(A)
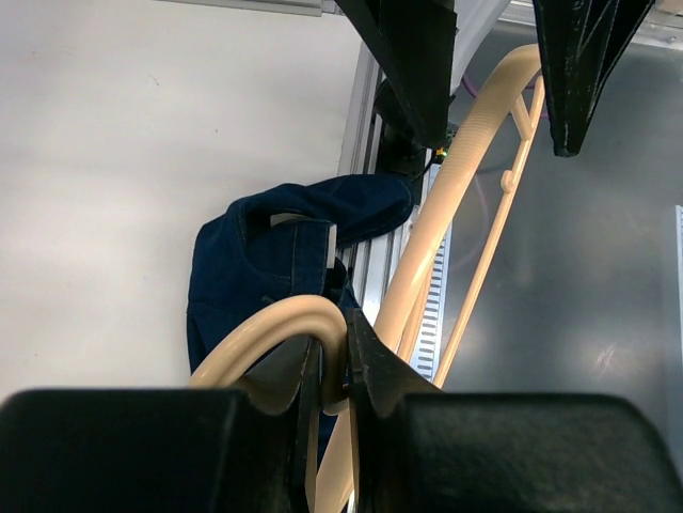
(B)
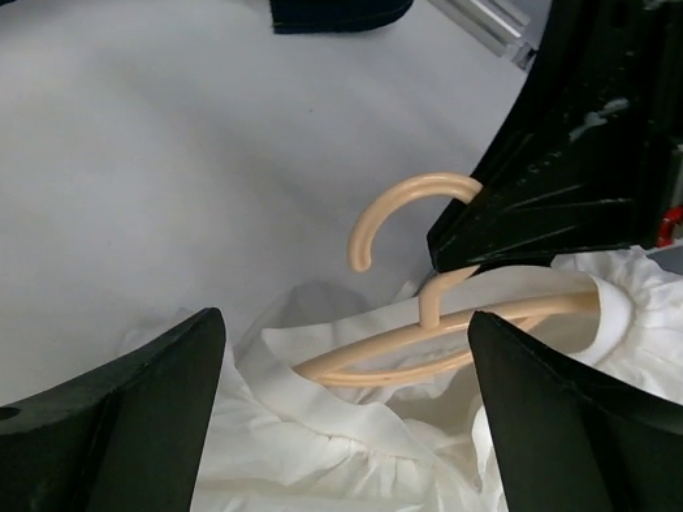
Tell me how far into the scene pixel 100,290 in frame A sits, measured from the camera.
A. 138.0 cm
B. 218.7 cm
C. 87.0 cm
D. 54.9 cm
D
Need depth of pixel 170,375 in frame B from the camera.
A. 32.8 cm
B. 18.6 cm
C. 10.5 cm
C
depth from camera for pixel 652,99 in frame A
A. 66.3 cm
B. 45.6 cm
A
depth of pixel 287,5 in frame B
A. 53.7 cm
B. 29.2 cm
A
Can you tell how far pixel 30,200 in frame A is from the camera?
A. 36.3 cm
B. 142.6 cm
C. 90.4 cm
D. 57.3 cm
D
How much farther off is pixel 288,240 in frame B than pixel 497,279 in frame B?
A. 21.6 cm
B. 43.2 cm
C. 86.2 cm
A
